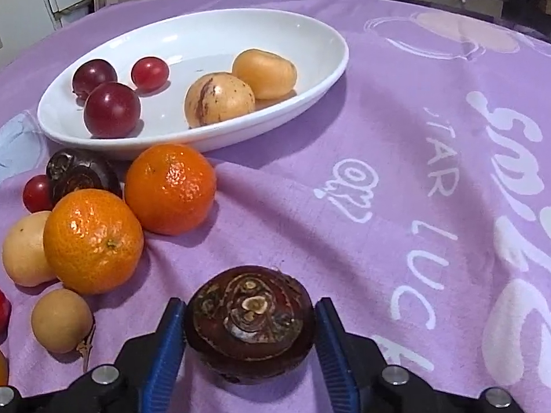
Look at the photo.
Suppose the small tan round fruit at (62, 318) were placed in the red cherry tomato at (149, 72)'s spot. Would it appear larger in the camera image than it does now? No.
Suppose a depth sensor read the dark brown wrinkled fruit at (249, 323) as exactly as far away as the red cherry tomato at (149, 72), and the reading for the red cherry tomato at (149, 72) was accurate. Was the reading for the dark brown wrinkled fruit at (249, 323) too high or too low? Too high.
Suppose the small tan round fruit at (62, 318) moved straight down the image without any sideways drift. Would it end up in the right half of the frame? No.
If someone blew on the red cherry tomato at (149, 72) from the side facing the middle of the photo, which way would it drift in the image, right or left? Left.
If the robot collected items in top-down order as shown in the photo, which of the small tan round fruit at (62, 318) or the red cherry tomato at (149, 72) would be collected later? The small tan round fruit.
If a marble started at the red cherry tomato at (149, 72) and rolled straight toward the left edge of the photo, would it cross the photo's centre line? No.
